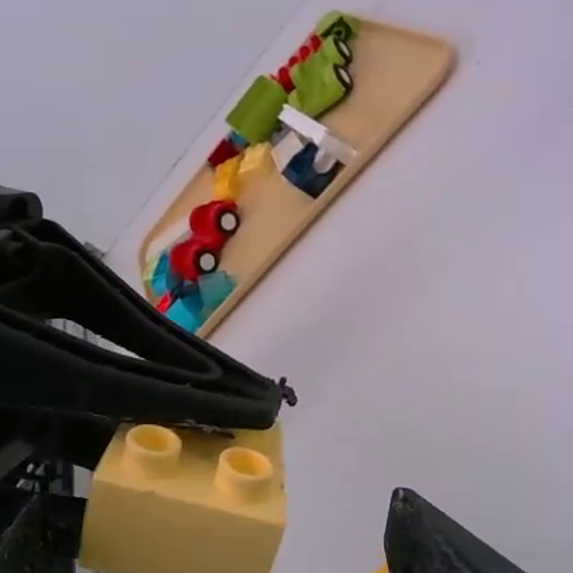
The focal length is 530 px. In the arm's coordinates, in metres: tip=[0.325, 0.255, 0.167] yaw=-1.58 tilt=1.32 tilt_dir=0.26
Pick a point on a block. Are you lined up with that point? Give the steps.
Block: pixel (184, 516)
Spot straight below the gripper: (219, 520)
Gap right in the picture ≈ 0.004 m
Gap up in the picture ≈ -0.004 m
Picture right, in the arm's axes = (cos(yaw), sin(yaw)) = (cos(-1.58), sin(-1.58)) = (-0.009, -1.000)
Picture up, in the arm's axes = (-sin(yaw), cos(yaw)) = (1.000, -0.009)
Move = gap right * picture right + gap up * picture up = 0.004 * (-0.009, -1.000) + (-0.004) * (1.000, -0.009) = (-0.004, -0.004) m
New position = tip + move = (0.325, 0.255) + (-0.004, -0.004) = (0.321, 0.251) m
Length of the move = sqrt((-0.004)^2 + (-0.004)^2) = 0.006 m
Lined up (within 0.02 m)? 0.006 < 0.02, so yes
